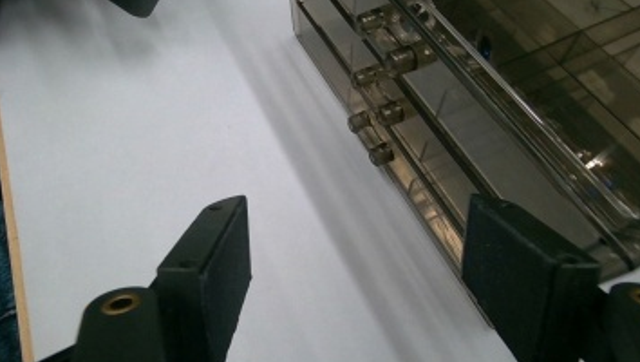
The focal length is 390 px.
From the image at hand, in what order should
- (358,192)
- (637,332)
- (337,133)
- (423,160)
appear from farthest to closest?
1. (337,133)
2. (358,192)
3. (423,160)
4. (637,332)

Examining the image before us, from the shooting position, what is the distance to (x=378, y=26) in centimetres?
17.6

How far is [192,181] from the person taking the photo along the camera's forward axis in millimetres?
239

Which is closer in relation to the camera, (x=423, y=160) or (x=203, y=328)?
(x=203, y=328)

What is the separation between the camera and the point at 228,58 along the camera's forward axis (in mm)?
287

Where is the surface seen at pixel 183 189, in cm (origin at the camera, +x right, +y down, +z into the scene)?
(-8.2, 0.5, 23.7)

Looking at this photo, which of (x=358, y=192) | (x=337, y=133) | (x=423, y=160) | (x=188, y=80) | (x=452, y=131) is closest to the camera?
(x=452, y=131)

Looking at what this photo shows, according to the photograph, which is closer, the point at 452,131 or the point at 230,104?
the point at 452,131

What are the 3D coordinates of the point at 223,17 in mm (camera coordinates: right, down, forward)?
(-75, -127, 308)

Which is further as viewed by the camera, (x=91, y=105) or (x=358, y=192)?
(x=91, y=105)

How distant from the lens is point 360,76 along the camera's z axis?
0.665ft

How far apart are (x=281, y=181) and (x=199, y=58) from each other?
12.1 centimetres

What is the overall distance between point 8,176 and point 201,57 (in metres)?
0.148

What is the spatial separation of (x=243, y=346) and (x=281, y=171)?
0.333 feet

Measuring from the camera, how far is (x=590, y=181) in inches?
4.43

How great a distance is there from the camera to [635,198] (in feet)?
0.703

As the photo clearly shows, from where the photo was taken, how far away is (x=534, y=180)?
126 mm

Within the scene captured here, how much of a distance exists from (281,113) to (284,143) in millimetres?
25

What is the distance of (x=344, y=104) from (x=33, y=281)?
0.680 ft

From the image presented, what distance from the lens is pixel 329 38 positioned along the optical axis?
0.236 metres

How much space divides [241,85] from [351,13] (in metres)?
0.105

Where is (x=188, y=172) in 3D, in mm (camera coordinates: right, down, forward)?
(-80, -5, 242)

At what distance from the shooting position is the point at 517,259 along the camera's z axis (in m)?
0.076
